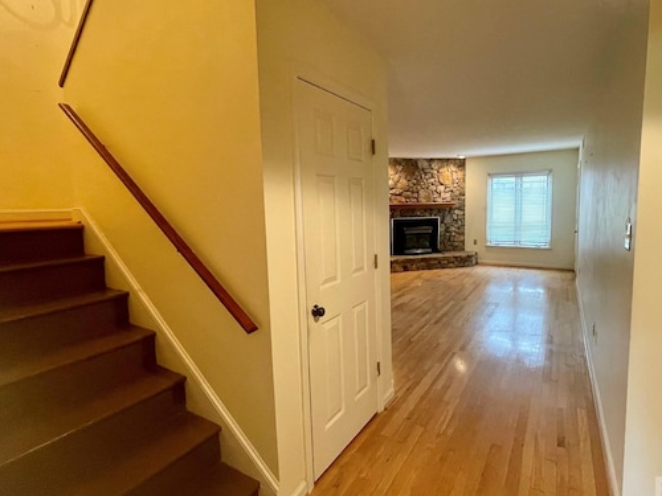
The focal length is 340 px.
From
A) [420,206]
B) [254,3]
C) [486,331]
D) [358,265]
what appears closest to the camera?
[254,3]

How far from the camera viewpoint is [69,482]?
1.41 metres

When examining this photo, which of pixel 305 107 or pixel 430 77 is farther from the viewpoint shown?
pixel 430 77

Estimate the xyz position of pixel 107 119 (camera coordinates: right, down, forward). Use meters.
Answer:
(-1.20, -0.71, 2.00)

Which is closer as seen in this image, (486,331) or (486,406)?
(486,406)

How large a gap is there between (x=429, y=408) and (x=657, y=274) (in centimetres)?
161

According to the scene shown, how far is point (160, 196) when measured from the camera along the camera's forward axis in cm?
179

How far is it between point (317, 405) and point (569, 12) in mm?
2346

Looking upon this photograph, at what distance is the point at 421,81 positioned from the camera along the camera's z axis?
2.58 metres

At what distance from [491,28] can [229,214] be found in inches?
67.2

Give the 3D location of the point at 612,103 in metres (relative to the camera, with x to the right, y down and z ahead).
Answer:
(1.77, -0.91, 1.93)

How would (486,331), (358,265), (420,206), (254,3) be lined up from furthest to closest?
(420,206) > (486,331) > (358,265) > (254,3)

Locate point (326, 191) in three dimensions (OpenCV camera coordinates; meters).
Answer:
(-0.01, -0.29, 1.75)

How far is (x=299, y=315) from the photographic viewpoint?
1.62 m

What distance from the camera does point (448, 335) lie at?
3576 mm

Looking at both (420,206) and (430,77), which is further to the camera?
(420,206)

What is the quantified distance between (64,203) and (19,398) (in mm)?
1621

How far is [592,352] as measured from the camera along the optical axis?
100 inches

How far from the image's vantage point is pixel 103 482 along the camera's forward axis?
141 centimetres

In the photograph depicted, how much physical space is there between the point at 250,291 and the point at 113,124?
1281mm

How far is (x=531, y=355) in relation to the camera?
2.95 metres

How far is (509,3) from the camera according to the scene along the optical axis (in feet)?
4.97

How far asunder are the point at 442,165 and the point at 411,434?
659 centimetres
